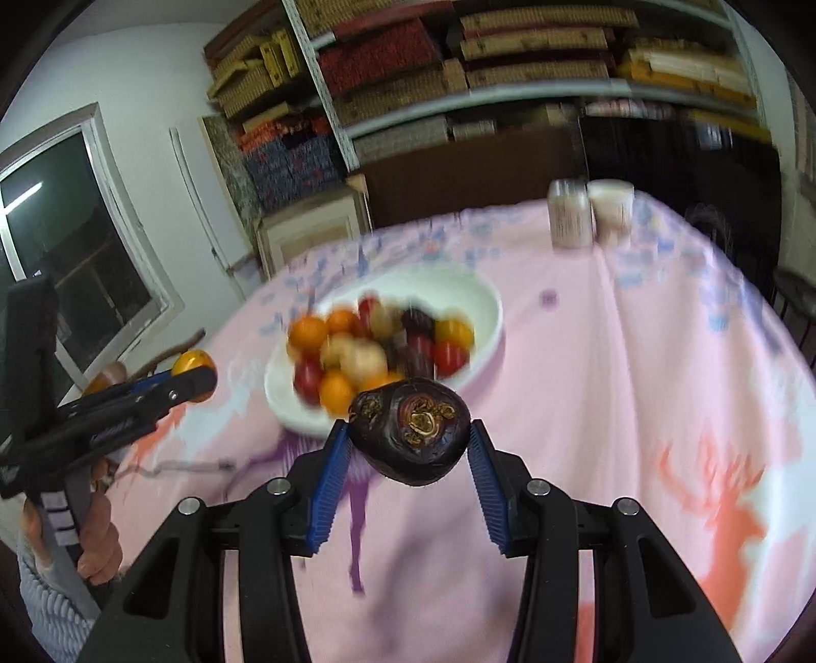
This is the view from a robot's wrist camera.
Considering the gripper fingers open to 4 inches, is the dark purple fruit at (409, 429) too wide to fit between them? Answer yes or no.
no
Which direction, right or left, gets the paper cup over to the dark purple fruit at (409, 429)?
left
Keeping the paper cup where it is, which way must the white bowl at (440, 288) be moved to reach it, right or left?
right
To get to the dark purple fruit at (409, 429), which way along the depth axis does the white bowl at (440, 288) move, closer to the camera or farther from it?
closer
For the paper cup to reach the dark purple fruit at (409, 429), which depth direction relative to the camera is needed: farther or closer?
closer
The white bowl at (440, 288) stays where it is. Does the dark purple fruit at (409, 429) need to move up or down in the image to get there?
up
